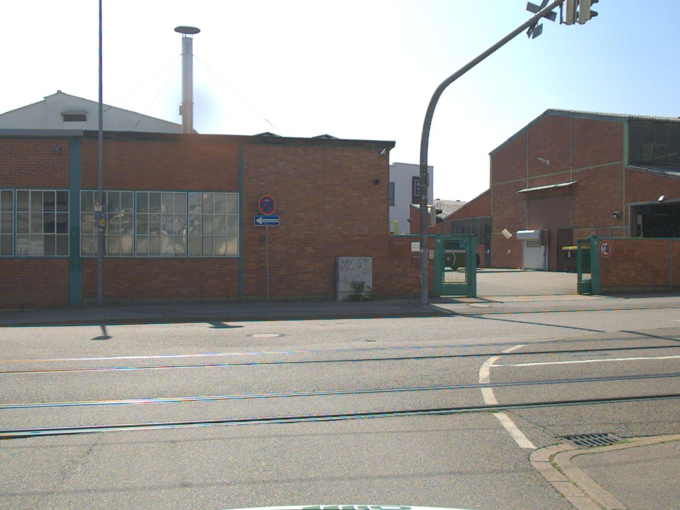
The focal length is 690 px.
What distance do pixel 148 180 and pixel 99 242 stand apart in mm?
2339

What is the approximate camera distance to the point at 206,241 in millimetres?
21769

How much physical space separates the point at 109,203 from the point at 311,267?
666 cm

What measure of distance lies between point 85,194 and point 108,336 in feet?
27.7

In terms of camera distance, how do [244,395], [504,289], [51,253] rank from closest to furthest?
[244,395] → [51,253] → [504,289]

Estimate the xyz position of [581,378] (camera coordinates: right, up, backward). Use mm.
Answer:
(2896, -1419, -8331)

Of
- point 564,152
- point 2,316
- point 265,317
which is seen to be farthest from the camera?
point 564,152

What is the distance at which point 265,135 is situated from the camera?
956 inches

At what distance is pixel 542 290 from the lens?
26.7 metres

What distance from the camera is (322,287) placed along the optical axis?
892 inches

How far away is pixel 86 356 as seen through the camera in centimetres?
1063

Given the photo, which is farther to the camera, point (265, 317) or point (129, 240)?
point (129, 240)

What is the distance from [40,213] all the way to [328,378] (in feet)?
50.5

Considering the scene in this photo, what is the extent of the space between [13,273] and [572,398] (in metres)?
18.2

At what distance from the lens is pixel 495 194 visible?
1776 inches

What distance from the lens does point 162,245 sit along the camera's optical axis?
842 inches

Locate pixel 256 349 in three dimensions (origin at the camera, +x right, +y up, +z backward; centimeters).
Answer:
(-135, -146, -1116)

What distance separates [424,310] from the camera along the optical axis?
19778mm

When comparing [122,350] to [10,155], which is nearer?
[122,350]

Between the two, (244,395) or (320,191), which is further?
(320,191)

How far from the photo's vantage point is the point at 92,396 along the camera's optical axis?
749cm

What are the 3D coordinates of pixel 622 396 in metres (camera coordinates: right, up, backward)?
(2.99, -1.42, -7.36)

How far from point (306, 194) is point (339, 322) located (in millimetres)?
6520
